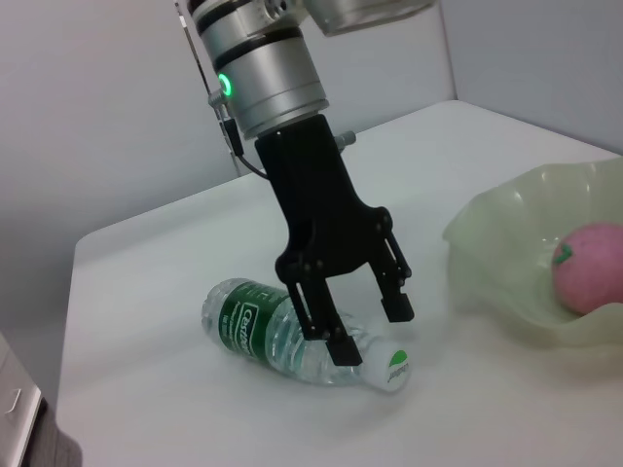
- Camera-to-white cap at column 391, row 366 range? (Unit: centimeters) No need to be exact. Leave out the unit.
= 38
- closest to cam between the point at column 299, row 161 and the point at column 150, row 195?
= point at column 299, row 161
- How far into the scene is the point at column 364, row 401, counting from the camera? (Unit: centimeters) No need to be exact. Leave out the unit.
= 41
